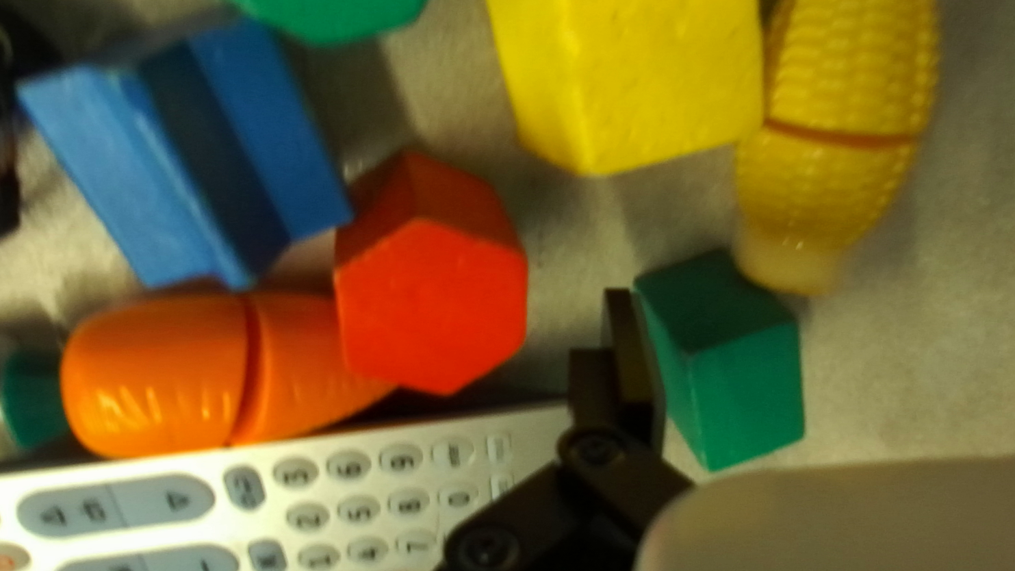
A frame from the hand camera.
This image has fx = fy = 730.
Does the red block at (x=433, y=288) stretch wider than 72 millimetres?
=> no
How long is the red block at (x=433, y=288)? No need to be exact. Say it as you would aloud.
=> fifty millimetres
Please compute the straight-line distance between the green block at (x=728, y=370) and the yellow block at (x=636, y=55). No need to be exact. Say it as you would aloud.
=> seventy-three millimetres
Give me the range from the camera to the red block at (x=433, y=288). No need to be exact. Say it as you would aloud.
=> one hundred thirty-six millimetres
